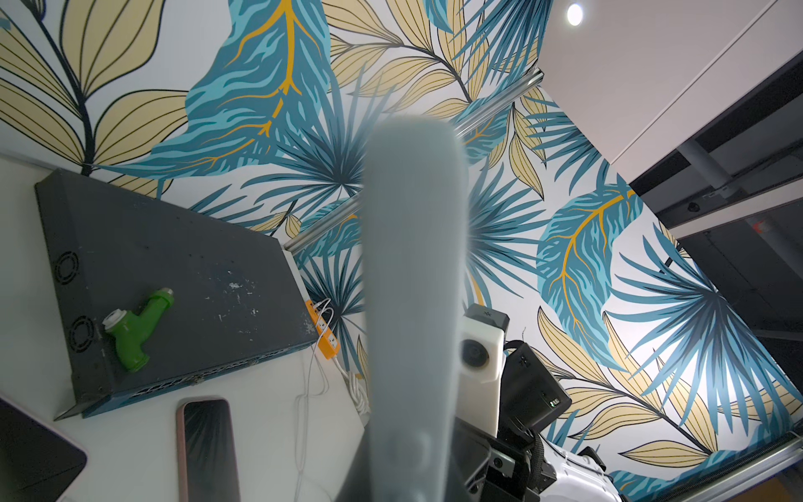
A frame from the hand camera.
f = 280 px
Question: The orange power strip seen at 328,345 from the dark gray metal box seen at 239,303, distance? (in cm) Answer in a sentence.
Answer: The distance from the orange power strip seen at 328,345 to the dark gray metal box seen at 239,303 is 31.0 centimetres.

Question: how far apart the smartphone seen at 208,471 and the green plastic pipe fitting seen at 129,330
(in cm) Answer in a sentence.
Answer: The direct distance between the smartphone seen at 208,471 and the green plastic pipe fitting seen at 129,330 works out to 19.7 centimetres.

